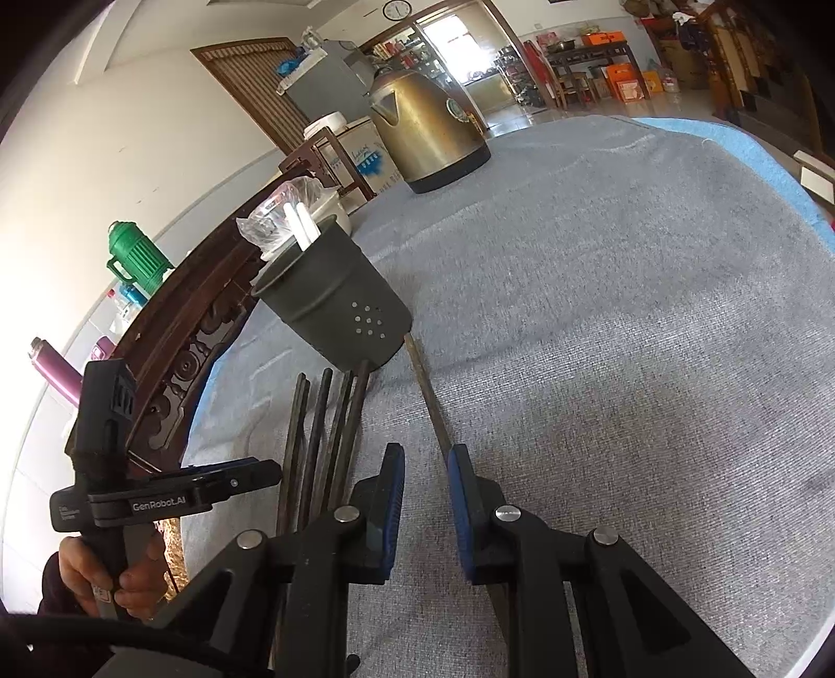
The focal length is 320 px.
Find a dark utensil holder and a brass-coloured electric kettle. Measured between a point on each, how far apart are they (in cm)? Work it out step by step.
Dark utensil holder: pixel (326, 290), depth ≈ 18.9 cm
Brass-coloured electric kettle: pixel (427, 133), depth ≈ 37.8 cm
Offset across the image ≈ 30.3 cm
Depth offset = 37.8 - 18.9 = 18.9 cm
Straight-line distance = √(offset across the image² + depth offset²) = √(30.3² + 18.9²) = 35.7 cm
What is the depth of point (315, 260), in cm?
17.8
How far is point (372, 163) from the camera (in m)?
1.806
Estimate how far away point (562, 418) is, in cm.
13.7
